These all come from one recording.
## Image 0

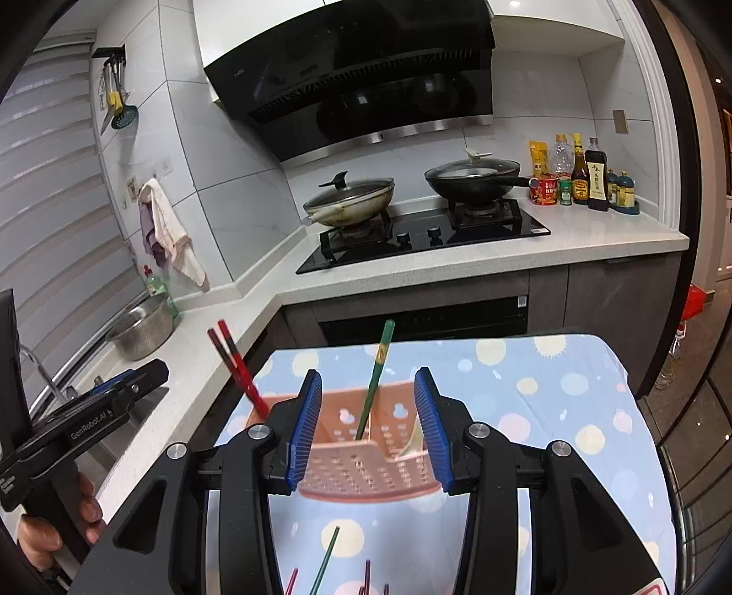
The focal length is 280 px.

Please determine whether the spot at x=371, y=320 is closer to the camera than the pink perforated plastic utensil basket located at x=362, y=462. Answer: Nope.
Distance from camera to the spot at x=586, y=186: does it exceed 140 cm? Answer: Nope.
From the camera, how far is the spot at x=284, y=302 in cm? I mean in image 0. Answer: Approximately 77.3 cm.
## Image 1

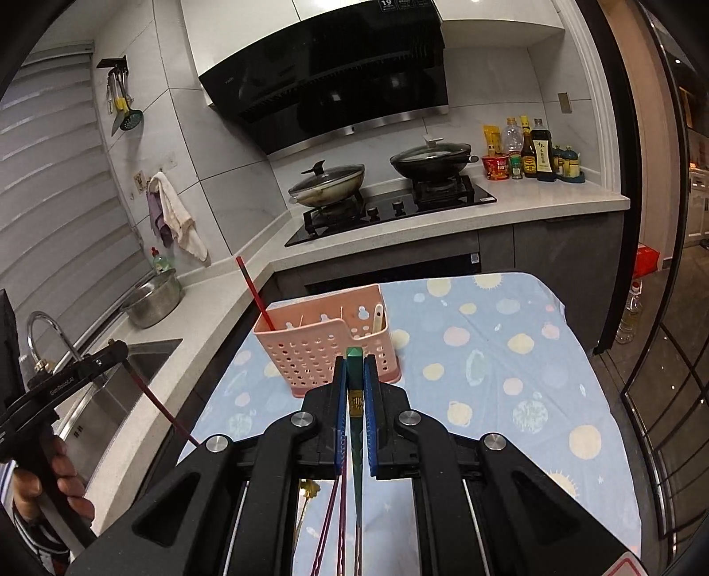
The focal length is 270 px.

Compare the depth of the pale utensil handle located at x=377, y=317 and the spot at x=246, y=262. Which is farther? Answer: Probably the spot at x=246, y=262.
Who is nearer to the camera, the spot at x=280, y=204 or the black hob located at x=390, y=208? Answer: I'd say the black hob located at x=390, y=208.
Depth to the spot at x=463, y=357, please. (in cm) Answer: 40.4 cm.
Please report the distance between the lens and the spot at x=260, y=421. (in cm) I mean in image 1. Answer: Looks like 40.3 cm.
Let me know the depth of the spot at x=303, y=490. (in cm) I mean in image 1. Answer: Looks like 27.9 cm.
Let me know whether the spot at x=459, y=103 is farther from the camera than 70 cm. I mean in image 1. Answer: Yep.
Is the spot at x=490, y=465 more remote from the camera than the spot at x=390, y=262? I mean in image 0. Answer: Nope.
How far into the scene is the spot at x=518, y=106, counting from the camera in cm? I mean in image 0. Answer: It's 81.2 cm away.
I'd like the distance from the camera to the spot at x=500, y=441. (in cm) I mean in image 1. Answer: It's 6.0 cm away.
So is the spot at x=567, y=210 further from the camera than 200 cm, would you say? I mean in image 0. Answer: Nope.
